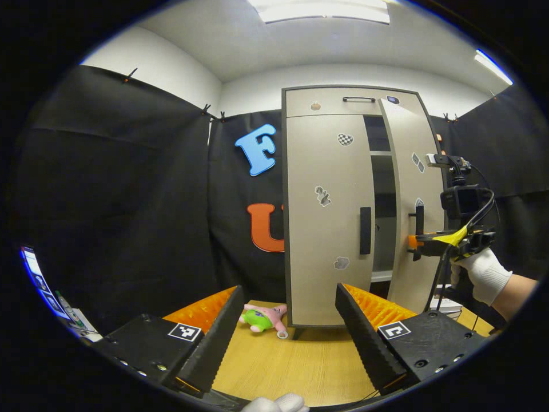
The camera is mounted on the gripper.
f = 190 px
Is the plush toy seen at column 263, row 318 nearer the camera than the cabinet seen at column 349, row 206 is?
no
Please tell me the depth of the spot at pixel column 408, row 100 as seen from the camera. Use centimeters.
Its depth is about 39.6cm.
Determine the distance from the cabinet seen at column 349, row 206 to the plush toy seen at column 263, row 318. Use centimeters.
I'd say 63.5cm.
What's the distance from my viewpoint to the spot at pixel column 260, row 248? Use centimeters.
I'd say 100.0cm.
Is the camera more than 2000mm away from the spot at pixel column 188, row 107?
no
